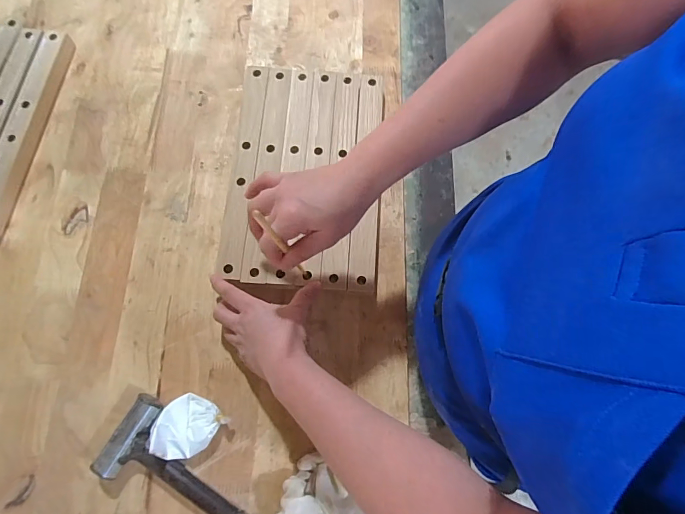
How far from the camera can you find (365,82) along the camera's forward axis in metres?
0.569

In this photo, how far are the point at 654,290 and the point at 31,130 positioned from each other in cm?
67.5

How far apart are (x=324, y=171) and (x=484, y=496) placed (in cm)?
28.5

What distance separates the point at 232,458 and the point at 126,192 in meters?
0.366

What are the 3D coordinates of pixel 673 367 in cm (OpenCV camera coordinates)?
(11.5, 3.9, 14.3)

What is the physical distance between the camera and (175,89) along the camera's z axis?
581 millimetres

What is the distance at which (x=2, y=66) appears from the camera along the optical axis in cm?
55.2

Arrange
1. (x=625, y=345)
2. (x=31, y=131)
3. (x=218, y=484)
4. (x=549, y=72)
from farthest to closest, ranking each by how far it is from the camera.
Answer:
(x=31, y=131), (x=218, y=484), (x=549, y=72), (x=625, y=345)

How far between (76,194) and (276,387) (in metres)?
0.392

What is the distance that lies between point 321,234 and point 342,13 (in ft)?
1.494

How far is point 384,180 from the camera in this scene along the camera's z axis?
36.2cm

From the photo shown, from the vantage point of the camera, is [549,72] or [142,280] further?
[142,280]

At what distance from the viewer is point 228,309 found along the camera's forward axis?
449mm

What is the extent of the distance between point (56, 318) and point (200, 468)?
0.254 m

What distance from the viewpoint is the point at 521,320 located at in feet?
0.718

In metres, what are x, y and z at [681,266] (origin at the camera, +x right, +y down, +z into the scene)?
(0.130, 0.004, 0.157)

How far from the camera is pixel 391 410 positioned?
46.0 centimetres

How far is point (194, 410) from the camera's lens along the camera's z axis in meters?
0.434

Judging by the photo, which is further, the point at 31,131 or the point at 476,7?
the point at 476,7

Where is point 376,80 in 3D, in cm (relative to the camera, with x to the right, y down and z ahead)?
(4.7, -24.7, 56.6)

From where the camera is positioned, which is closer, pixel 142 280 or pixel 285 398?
pixel 285 398

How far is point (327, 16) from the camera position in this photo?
2.082ft

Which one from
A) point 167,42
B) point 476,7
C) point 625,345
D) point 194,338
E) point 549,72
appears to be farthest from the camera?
point 476,7
